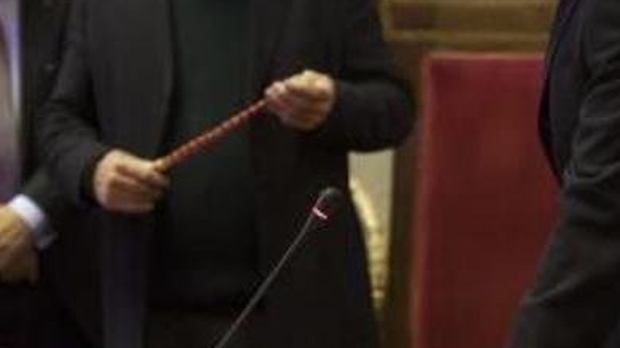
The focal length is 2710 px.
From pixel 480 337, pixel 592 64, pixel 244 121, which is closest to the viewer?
pixel 592 64

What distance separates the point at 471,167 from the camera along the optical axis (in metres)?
5.29

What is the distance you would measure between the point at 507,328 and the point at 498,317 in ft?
0.14

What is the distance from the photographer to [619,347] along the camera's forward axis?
2.92 meters

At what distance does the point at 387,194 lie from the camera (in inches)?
267

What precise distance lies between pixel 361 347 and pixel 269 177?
1.05 feet

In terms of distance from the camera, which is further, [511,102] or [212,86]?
[511,102]

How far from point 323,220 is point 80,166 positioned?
1326 millimetres

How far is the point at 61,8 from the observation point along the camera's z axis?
489 centimetres

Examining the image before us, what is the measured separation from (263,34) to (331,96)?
25 cm

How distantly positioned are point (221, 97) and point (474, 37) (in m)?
1.48

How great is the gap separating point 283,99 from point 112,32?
474 millimetres

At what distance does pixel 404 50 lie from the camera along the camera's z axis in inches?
229

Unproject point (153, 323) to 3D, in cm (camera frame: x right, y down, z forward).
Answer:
(-25, 24, 439)

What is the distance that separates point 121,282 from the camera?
4.40 m

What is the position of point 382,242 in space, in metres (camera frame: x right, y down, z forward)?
(0.15, 0.15, 5.80)

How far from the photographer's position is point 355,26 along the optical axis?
4412 mm

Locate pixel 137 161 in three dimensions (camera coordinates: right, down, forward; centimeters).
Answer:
(-27, -2, 425)

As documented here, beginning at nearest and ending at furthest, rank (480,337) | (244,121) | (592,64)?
(592,64) < (244,121) < (480,337)

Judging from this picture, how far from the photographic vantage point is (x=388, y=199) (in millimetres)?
6705

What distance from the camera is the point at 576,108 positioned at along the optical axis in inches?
113

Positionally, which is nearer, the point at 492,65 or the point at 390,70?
the point at 390,70

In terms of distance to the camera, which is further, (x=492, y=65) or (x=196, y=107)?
(x=492, y=65)
